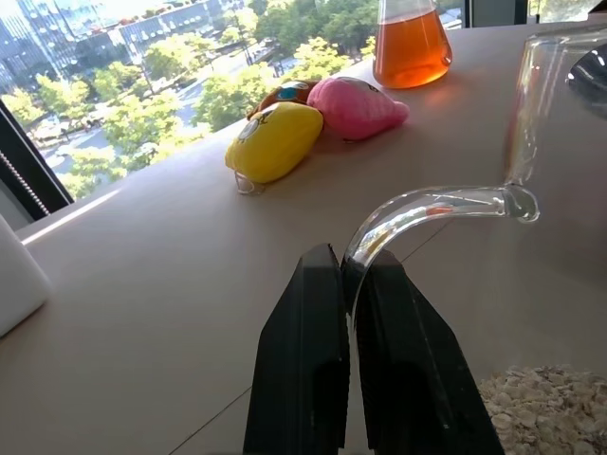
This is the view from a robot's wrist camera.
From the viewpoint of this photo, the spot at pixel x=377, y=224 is 3.4 in away.
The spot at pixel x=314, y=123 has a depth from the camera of 13.3 in.
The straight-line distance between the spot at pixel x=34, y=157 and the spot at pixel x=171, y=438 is 23.0 in.
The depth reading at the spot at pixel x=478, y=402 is 2.2 in.
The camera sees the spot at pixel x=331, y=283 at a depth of 3.0 in.
